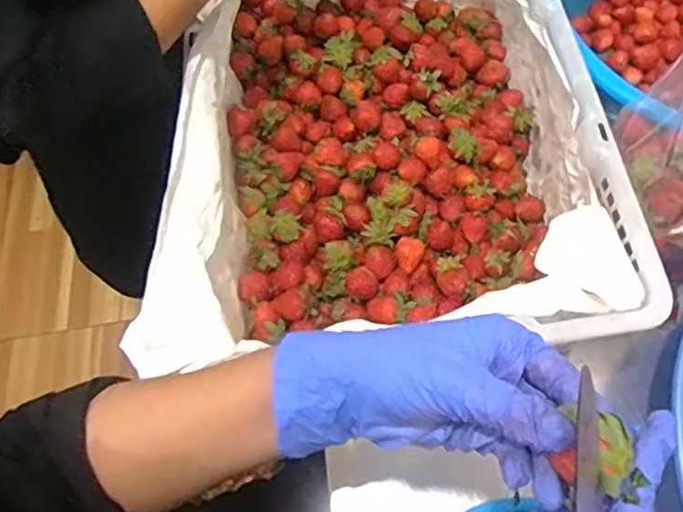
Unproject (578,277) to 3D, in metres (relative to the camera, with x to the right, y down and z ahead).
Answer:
(0.179, 0.015, 0.485)

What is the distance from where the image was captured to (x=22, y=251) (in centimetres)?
150.0

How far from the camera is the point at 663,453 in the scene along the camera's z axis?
0.839 ft

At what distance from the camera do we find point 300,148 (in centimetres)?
63.8

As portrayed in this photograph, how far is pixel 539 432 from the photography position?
262mm

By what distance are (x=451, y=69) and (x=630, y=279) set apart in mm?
314

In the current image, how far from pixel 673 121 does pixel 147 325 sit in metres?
0.423

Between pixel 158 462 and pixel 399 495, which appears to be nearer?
pixel 158 462

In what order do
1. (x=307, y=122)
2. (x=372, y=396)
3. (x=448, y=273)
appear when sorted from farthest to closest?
1. (x=307, y=122)
2. (x=448, y=273)
3. (x=372, y=396)

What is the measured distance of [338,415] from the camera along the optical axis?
12.55 inches

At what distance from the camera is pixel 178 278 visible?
48.6cm

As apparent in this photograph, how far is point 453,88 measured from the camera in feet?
2.241

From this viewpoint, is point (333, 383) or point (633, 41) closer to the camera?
point (333, 383)

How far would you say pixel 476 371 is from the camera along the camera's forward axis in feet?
0.929

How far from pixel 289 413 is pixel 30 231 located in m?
1.364

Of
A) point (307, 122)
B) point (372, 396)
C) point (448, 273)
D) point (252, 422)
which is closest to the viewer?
point (372, 396)

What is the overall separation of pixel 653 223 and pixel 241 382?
0.339m

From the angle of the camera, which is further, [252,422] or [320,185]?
[320,185]

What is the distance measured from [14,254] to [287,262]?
3.662ft

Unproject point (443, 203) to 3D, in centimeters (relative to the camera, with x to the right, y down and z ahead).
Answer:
(10.1, -5.2, 62.6)

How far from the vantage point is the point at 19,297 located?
1.460 m

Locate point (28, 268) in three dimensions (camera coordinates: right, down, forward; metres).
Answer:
(-0.682, 0.019, 1.489)
